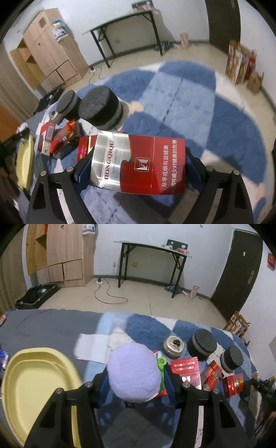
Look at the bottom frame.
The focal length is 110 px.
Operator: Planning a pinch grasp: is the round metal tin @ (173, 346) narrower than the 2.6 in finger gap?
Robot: yes
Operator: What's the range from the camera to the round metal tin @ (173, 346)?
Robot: approx. 7.9 in
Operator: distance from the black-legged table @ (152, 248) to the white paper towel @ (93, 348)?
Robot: approx. 61.7 in
